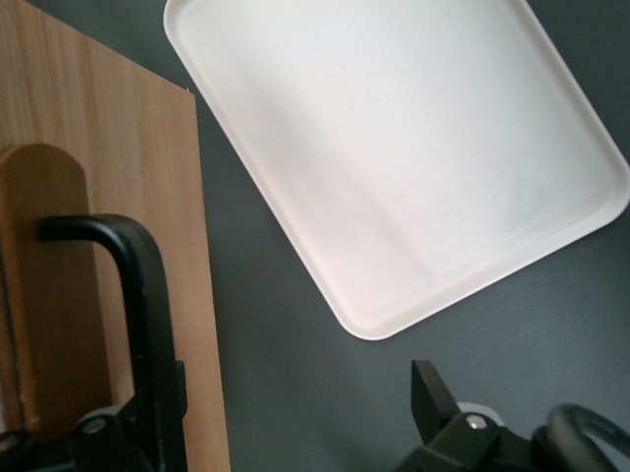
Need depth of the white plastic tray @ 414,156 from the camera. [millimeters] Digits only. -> 335
